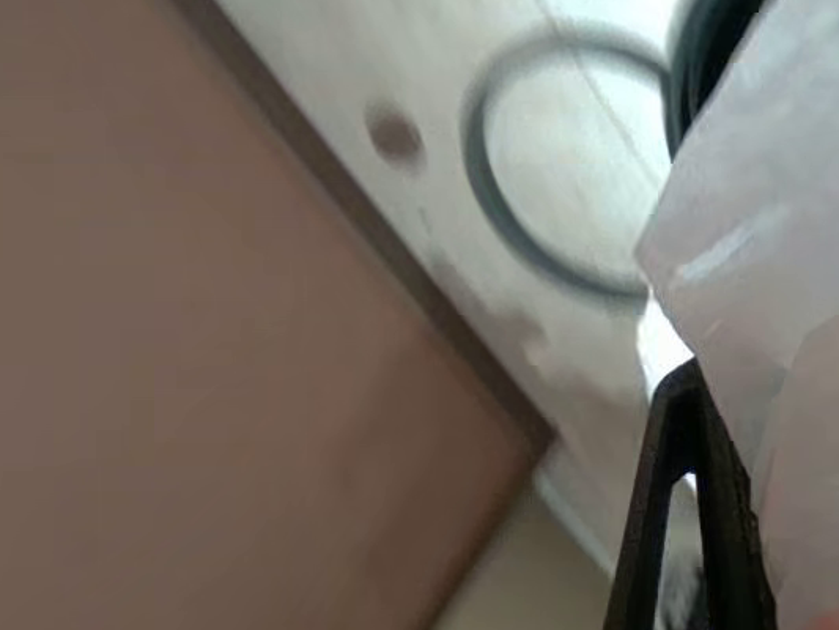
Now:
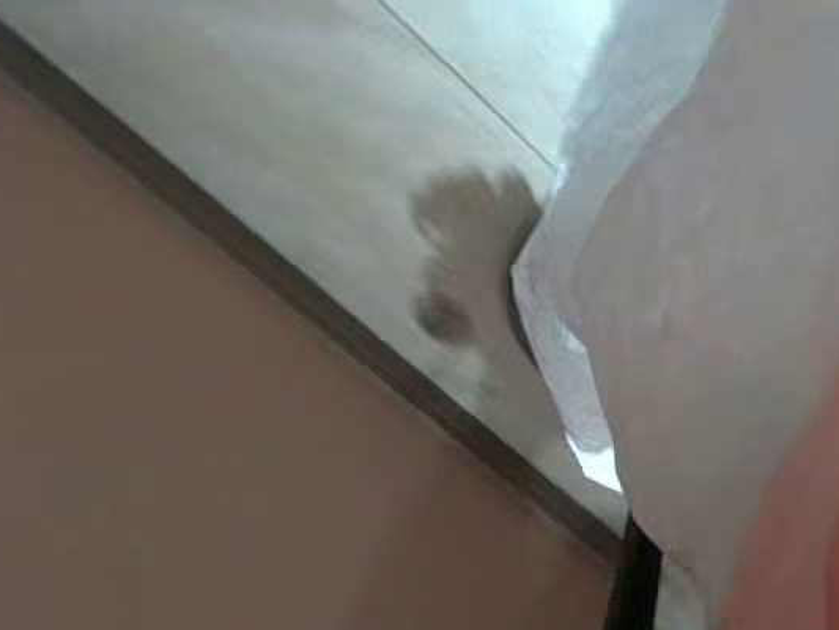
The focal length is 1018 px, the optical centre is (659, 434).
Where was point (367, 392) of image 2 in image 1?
[303, 193]
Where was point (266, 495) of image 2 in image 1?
[180, 272]
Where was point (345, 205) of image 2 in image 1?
out of view
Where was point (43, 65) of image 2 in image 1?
out of view
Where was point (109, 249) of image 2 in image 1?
out of view
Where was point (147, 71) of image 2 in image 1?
out of view
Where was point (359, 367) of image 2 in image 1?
[300, 166]
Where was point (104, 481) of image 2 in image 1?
[11, 217]
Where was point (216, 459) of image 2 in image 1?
[134, 223]
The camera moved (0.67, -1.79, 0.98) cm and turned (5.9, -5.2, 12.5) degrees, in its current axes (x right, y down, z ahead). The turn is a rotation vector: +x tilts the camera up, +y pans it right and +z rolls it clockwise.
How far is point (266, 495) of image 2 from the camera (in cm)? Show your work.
Same point in image 1: (180, 272)
Lens distortion: small
Corrected for the turn = (180, 272) rotated by (-5.9, 5.2, -12.5) degrees = (279, 474)
Parallax in y = 474 − 495 = -21 px
Pixels from centre = 474 − 434 = 40 px
Depth = (focal length × move down − pixels from centre × move ahead) / parallax = (1018 × (-1.79) − 40 × 0.98) / (-21) = (-1822.22 − 39.2) / (-21) = -1861.42 / (-21) = 88.6 cm
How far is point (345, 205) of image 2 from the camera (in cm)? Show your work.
Same point in image 1: out of view, so can't triangulate
Estimated depth ≈ 91.7 cm
